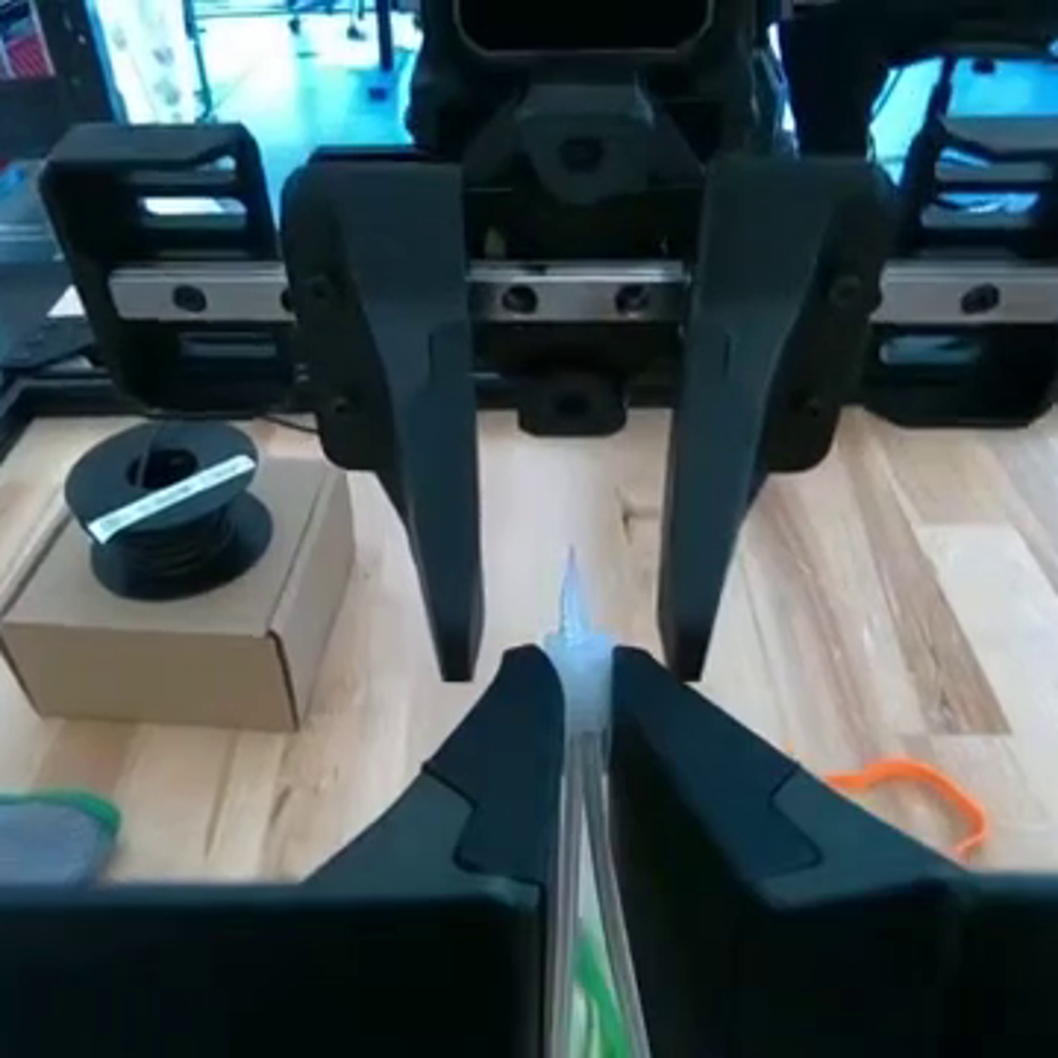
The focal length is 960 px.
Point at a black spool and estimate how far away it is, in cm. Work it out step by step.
Pixel: (198, 542)
Opposite edges: (86, 530), (246, 490)
Size in the image = sqrt((246 - 86)^2 + (530 - 490)^2) = 165 px
Actual size ≈ 5.4 cm
Distance = focal length * actual size / size in the image = 960 * 5.4 / 165 = 31.4 cm
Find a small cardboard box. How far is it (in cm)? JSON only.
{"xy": [204, 659], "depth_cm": 33.1}
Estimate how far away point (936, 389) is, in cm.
18.7
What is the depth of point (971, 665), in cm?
36.5
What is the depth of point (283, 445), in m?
0.502
